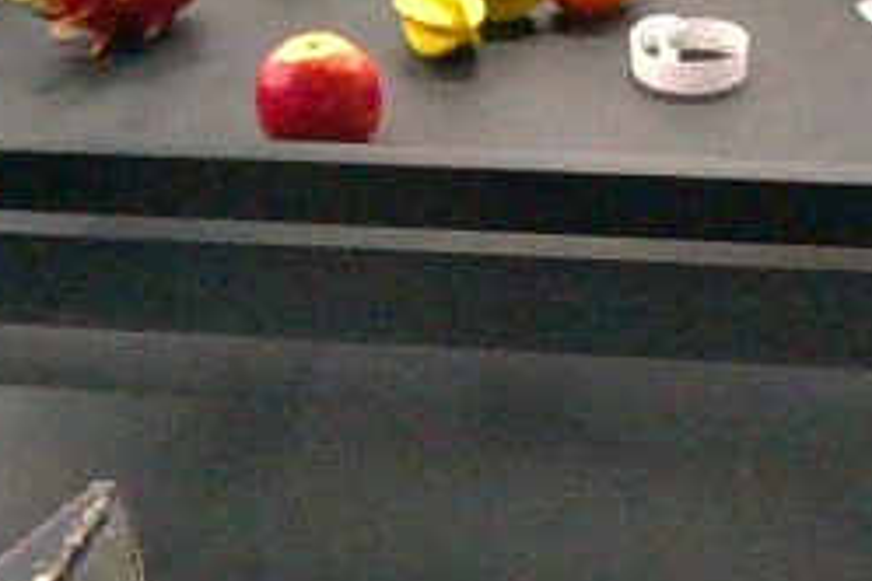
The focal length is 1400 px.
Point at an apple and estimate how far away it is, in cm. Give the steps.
Pixel: (320, 92)
Edges: (257, 87), (379, 87)
Size in pixels = 379 − 257 = 122 px
True size ≈ 9.0 cm
Depth = focal length × true size ÷ size in pixels = 1400 × 9.0 ÷ 122 = 103.3 cm
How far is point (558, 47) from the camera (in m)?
1.236
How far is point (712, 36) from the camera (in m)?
1.181
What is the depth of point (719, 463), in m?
0.754
